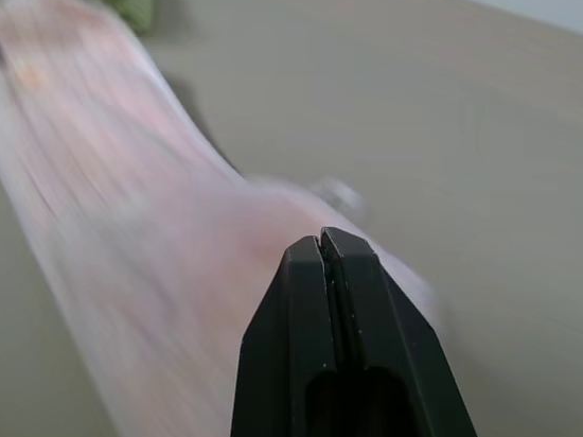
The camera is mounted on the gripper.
> In this picture, how far from the camera is the surface at (120,154)?
A) 22.2 cm
B) 11.9 cm
C) 3.4 cm
D) 6.4 cm
A
> From where the camera is, is the surface at (117,216) the more distant one compared to the surface at (430,333)?
A) Yes
B) No
A
> What's the z-distance of the surface at (25,184) from the camera?
A) 20.8 cm
B) 13.8 cm
C) 31.2 cm
D) 46.9 cm
A
> How far into the scene is the surface at (319,265), counting from the camera?
A) 5.2 cm
B) 7.6 cm
B
